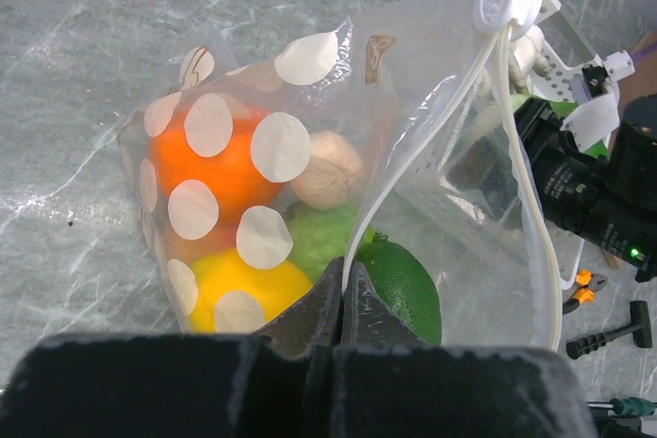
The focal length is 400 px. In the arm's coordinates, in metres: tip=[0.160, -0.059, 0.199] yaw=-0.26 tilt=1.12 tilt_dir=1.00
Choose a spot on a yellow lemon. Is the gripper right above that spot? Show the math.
Yellow lemon: pixel (246, 294)
Where the gripper would land: (224, 270)
Offset right in the image: about -0.019 m (as if seen from straight overhead; perspective puts the point's pixel right of the landing spot)
Offset up in the image: about -0.012 m
Image right, in the arm's axes = (cos(yaw), sin(yaw)) = (cos(-0.26), sin(-0.26)) = (0.966, -0.257)
Image up, in the arm's axes = (-sin(yaw), cos(yaw)) = (0.257, 0.966)
Move = offset right * image right + offset up * image up = -0.019 * (0.966, -0.257) + (-0.012) * (0.257, 0.966) = (-0.021, -0.007) m
Goal = tip + move = (0.160, -0.059) + (-0.021, -0.007) = (0.139, -0.066) m
Distance to move = sqrt((-0.021)^2 + (-0.007)^2) = 0.022 m
Lined up (within 0.02 m)? 0.022 >= 0.02, so no
